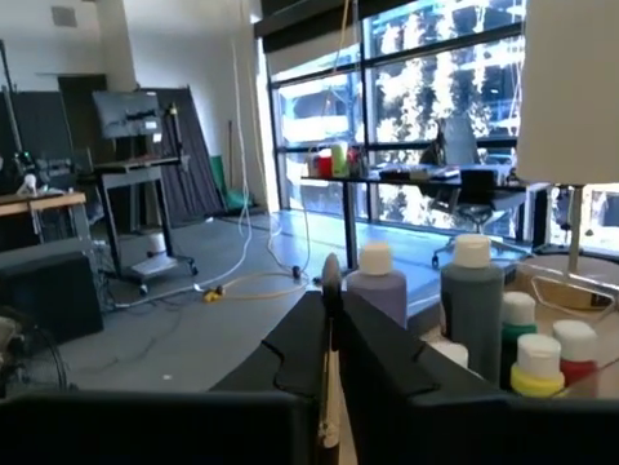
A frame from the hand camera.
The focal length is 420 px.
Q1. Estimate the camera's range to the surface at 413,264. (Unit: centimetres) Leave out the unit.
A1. 324.0

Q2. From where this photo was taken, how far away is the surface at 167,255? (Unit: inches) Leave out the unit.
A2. 134.0

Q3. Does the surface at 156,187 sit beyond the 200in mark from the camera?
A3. No

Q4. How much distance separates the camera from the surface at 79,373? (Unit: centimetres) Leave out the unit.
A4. 200.0

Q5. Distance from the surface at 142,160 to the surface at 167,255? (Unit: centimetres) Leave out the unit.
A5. 81.1

